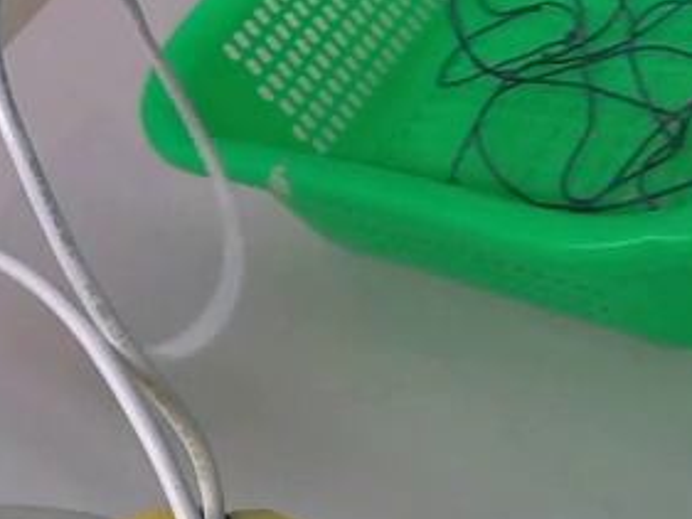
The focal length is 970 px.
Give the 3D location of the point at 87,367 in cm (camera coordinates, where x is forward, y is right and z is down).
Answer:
(43.7, -11.9, 5.0)

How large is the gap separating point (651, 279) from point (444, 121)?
0.181 m

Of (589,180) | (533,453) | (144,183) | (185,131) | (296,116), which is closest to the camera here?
(533,453)

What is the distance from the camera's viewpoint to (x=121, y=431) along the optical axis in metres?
0.400

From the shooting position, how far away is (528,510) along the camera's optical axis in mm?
306

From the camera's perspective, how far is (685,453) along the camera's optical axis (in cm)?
29.9

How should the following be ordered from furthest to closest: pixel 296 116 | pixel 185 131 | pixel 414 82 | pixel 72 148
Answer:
pixel 72 148, pixel 414 82, pixel 296 116, pixel 185 131

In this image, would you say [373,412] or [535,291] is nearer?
[535,291]

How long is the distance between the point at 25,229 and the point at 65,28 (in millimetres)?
222

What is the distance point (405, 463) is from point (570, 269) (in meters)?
0.118

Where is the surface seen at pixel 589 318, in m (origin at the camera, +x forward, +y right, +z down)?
(0.327, 0.077, 0.019)

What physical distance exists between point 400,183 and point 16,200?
14.00 inches

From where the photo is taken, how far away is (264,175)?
0.998 ft

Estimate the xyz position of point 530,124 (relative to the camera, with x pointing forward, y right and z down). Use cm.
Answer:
(40.7, 7.4, -5.6)

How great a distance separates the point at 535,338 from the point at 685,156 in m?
0.087

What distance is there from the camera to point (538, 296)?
1.097 feet

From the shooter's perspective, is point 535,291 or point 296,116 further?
point 296,116

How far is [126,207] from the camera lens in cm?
50.6

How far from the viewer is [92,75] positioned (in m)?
0.624

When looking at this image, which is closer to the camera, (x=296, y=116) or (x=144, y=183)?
(x=296, y=116)

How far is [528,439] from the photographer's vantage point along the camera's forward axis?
322 millimetres

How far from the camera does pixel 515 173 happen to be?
0.393m

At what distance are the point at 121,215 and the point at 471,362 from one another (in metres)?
0.231
